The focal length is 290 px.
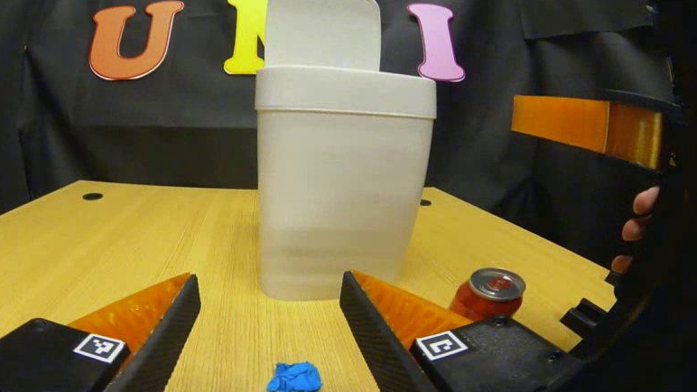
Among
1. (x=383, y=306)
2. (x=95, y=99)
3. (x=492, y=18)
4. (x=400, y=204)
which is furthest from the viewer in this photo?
(x=492, y=18)

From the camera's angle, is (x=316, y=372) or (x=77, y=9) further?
(x=77, y=9)

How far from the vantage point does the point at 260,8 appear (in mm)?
592

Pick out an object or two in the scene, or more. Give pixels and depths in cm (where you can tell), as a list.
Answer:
- white bin (341, 190): 27.3 cm
- wooden desk (61, 252): 25.4 cm
- pop can (488, 292)
- blue crumpled paper (294, 378)

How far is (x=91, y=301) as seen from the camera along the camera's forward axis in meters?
0.207

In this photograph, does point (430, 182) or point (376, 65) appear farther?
point (430, 182)

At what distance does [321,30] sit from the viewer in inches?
14.40

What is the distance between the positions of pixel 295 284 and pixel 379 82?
252 millimetres

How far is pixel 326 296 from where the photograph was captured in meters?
0.326

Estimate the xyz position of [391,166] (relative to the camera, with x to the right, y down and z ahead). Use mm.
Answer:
(43, -31, 280)

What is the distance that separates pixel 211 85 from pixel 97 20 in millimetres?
455

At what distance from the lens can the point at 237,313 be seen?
27.5cm

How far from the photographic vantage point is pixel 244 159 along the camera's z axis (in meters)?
0.686

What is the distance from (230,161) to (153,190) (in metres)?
0.214

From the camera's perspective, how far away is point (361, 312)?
0.127 metres

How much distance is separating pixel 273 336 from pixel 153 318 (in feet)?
0.640

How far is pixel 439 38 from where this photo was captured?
71.7 cm

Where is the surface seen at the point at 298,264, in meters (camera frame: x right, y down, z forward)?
(-0.050, 0.083, 0.298)
